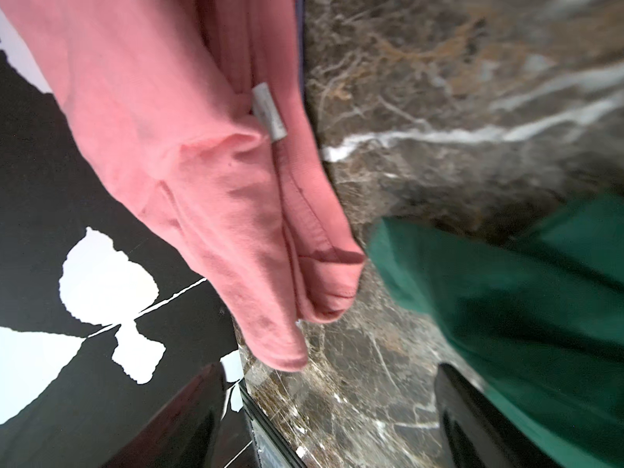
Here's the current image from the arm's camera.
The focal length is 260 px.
[request] Which of the two, the spot at pixel x=419, y=70 or the spot at pixel x=569, y=395, is further from the camera? Tell me briefly.
[reply] I'd go with the spot at pixel x=419, y=70.
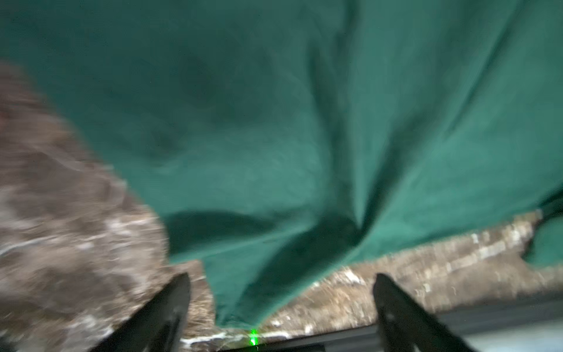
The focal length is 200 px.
[request] Which of the two, the spot at pixel x=150, y=301 or the spot at pixel x=293, y=121, is further from the camera? Tell me briefly.
[reply] I'd go with the spot at pixel x=293, y=121.
